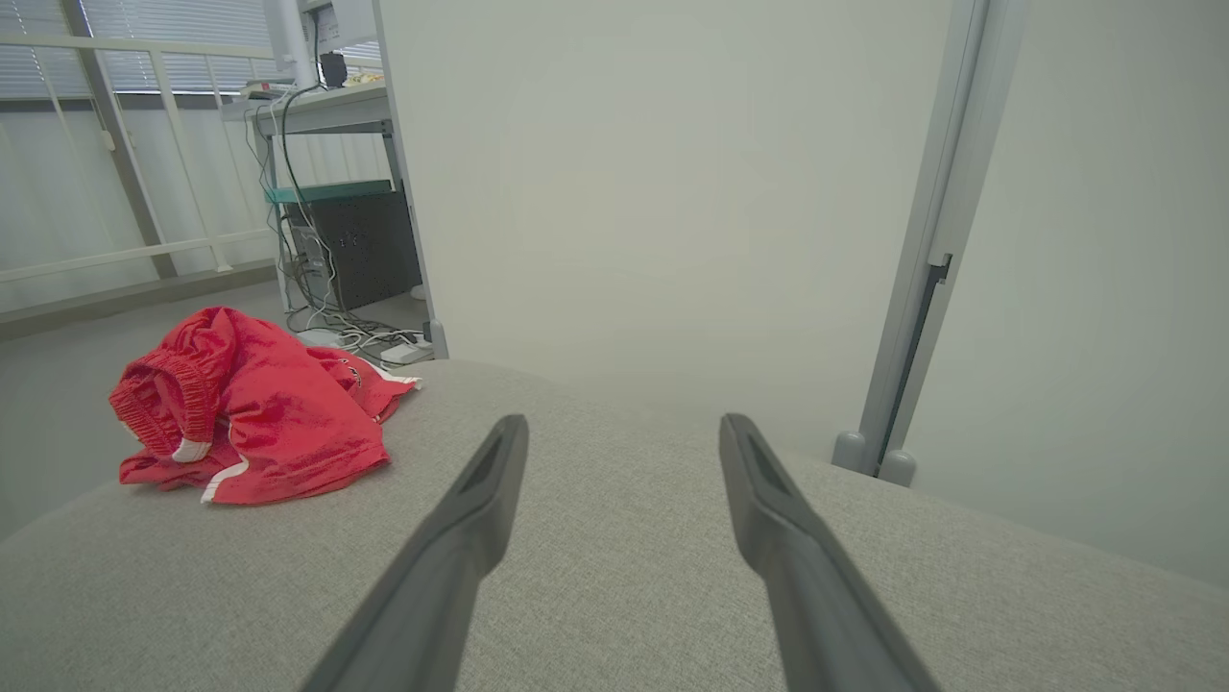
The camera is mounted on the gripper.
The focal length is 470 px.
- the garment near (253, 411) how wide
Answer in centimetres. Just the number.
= 15.0
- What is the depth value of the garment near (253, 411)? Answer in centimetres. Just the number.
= 37.4
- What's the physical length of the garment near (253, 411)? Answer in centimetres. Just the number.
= 21.9
